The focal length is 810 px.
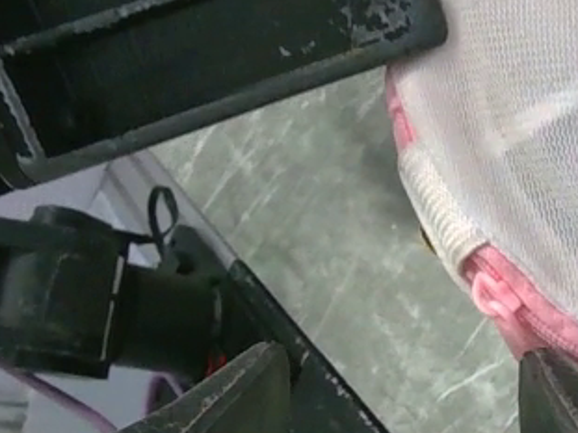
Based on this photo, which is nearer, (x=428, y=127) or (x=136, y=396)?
(x=428, y=127)

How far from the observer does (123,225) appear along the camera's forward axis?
71.5cm

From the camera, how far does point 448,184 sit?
14.6cm

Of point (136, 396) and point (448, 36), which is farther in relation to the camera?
point (136, 396)

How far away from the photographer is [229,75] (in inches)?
6.35

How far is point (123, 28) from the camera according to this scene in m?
0.163

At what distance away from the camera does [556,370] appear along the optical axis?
11.8 centimetres

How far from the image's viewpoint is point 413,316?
1.257ft

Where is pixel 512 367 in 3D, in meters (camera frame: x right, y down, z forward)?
(0.093, 0.063, 0.323)

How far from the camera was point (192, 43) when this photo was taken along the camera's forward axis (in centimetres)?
16.1

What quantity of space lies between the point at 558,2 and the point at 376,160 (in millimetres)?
301

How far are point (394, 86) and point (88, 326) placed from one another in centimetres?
32.8

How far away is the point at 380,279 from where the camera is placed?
41.1 cm

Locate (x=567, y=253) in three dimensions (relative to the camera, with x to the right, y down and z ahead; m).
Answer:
(0.049, 0.006, 0.135)

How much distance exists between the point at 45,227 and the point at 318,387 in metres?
0.166

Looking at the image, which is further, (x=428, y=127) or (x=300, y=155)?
(x=300, y=155)

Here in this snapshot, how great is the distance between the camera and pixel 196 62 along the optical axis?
16.2cm

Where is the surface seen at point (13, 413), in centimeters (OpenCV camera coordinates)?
(-25.0, 18.4, 79.3)

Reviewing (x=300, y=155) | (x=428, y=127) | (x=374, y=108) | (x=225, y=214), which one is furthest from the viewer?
(x=225, y=214)

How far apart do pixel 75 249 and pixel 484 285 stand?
1.124ft

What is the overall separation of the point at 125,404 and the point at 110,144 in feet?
1.590

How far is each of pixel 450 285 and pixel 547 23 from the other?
0.238 metres

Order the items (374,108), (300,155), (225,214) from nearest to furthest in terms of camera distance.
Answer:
(374,108)
(300,155)
(225,214)
